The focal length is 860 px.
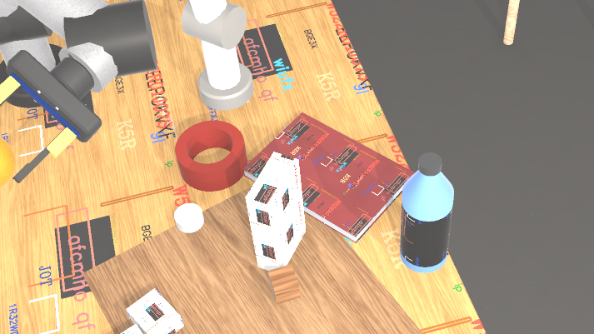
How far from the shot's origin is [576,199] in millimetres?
2183

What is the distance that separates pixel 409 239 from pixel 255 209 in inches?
8.79

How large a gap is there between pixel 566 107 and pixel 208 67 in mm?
1280

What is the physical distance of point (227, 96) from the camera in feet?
4.855

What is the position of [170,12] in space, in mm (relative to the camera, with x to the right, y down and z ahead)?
(-249, -305, 1692)

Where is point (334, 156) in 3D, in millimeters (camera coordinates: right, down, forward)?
(60, -18, 1398)

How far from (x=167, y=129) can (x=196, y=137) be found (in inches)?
3.63

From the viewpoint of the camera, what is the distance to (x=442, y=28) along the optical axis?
2.629 m

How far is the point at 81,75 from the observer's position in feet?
4.050

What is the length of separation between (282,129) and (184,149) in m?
0.179

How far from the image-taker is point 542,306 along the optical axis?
1995 millimetres

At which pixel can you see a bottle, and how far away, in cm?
(426, 216), 116.0 cm

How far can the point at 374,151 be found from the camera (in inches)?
55.10

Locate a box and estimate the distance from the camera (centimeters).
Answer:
[277,211], 117.8 centimeters

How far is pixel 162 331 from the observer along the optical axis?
3.938 feet

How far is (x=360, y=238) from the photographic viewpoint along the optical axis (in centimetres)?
131.1
